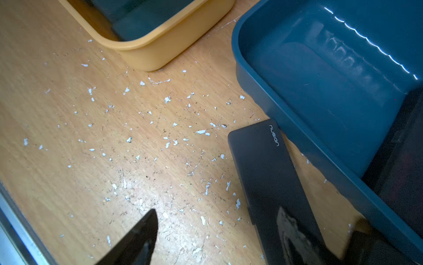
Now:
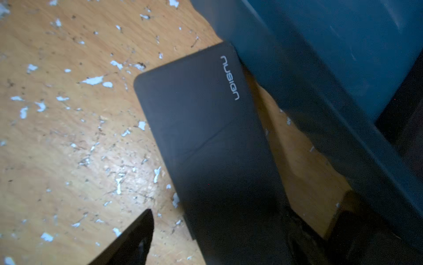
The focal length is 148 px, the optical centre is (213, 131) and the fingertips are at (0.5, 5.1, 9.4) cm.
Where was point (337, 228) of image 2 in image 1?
[352, 243]
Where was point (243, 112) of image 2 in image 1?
[281, 152]
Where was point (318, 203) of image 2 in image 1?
[334, 221]
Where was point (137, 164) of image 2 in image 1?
[217, 178]
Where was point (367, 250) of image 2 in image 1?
[370, 256]
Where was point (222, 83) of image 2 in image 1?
[270, 137]
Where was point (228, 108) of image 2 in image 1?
[273, 150]
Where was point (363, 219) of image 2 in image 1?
[369, 235]
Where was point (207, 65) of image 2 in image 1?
[262, 128]
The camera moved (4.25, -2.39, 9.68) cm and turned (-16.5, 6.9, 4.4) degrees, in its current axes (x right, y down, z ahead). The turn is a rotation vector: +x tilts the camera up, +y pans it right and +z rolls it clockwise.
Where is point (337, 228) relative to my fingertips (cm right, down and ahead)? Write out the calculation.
In image 1: (352, 243)
Lens distortion: small
Without the rotation = (352, 243) rotated by (16.5, -6.9, -4.4) degrees = (311, 173)
Parallax in y = 173 - 228 = -55 px
Pixels from centre = 173 - 131 = 42 px
Depth = (focal length * move down - pixels from centre * move ahead) / parallax = (148 * (-2.39) - 42 * 9.68) / (-55) = (-353.72 - 406.56) / (-55) = -760.28 / (-55) = 13.8 cm
Right of the camera ≈ 11.6 cm
Down from the camera ≈ 8.4 cm
Offset = (right, down, depth) - fingertips = (11.6, 8.4, 13.8) - (0.5, 5.1, 9.4) = (11.1, 3.3, 4.4) cm
Between the fingers? no
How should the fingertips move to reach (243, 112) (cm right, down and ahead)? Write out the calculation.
In image 1: (281, 152)
Lens distortion: small
Without the rotation = (281, 152) rotated by (16.5, -6.9, -4.4) degrees = (260, 105)
Parallax in x = 260 - 243 = 17 px
Pixels from centre = 260 - 213 = 47 px
Depth = (focal length * move right - pixels from centre * move ahead) / parallax = (148 * 4.25 - 47 * 9.68) / 17 = (629 - 454.96) / 17 = 174.04 / 17 = 10.2 cm
Right of the camera = (x - centre x) * depth / focal length = (243 - 213) * 10.2 / 148 = 2.1 cm
Down from the camera = (y - centre y) * depth / focal length = (112 - 131) * 10.2 / 148 = -1.3 cm
Offset = (right, down, depth) - fingertips = (2.1, -1.3, 10.2) - (0.5, 5.1, 9.4) = (1.6, -6.4, 0.8) cm
Between the fingers? no
